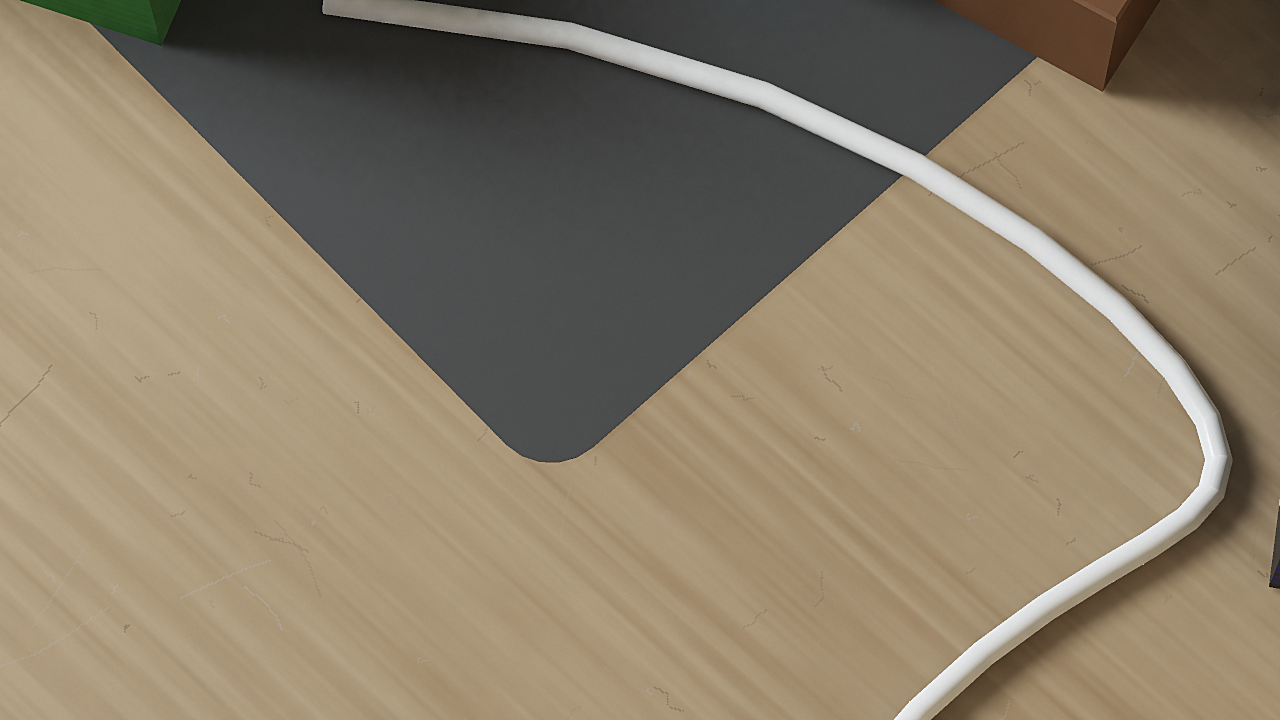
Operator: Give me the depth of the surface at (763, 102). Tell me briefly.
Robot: Looks like 0.975 m.
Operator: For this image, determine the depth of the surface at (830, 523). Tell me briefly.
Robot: Maybe 0.944 m.
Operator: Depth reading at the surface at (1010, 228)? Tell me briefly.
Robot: Somewhere near 0.962 m.
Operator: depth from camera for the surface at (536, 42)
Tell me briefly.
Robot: 0.982 m or so.
